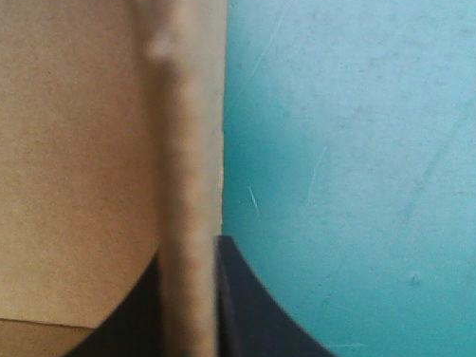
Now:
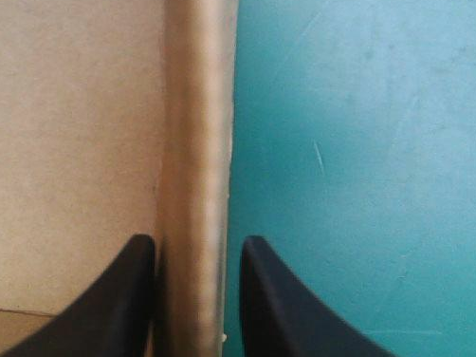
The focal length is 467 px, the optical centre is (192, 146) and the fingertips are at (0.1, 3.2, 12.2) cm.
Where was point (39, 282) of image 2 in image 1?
[39, 296]
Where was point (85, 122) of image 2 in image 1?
[71, 152]
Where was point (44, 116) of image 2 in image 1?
[27, 146]
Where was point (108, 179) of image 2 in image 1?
[99, 206]
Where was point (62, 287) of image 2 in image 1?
[61, 300]
